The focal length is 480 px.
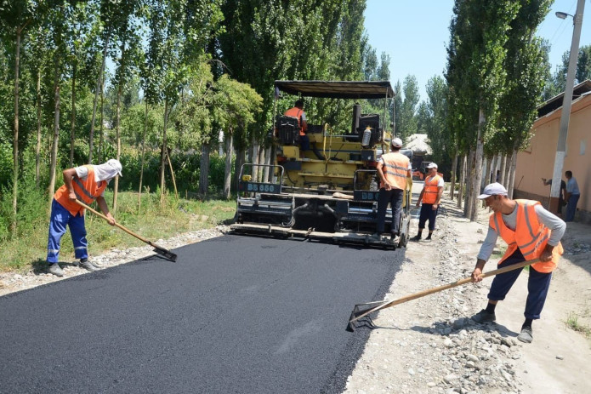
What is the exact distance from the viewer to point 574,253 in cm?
812

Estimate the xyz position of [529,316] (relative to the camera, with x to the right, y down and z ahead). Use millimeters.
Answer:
(1899, 973, 3926)

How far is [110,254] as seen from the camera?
20.9 ft

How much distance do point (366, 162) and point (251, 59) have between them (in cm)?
689

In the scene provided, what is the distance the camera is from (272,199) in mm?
8297

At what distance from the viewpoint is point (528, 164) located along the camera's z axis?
1847 centimetres

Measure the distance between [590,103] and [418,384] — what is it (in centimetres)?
1107

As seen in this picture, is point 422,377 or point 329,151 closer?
point 422,377

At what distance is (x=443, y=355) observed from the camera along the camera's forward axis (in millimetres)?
3693

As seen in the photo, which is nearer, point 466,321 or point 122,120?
point 466,321

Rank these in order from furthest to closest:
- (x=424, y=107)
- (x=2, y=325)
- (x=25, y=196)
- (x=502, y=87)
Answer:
(x=424, y=107)
(x=502, y=87)
(x=25, y=196)
(x=2, y=325)

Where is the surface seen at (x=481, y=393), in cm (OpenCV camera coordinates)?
(117, 124, 305)

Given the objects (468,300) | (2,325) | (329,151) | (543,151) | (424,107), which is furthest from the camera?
(424,107)

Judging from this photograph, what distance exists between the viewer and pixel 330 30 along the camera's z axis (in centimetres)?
1783

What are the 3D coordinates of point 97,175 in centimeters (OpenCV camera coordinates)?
(-219, -24, 535)

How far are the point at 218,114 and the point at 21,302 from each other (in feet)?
30.8

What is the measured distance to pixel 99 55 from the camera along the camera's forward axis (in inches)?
323

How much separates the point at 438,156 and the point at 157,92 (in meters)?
24.2

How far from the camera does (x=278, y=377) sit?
118 inches

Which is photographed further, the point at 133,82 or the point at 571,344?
the point at 133,82

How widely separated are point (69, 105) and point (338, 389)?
1228cm

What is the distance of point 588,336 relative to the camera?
14.4 feet

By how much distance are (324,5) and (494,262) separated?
12.1m
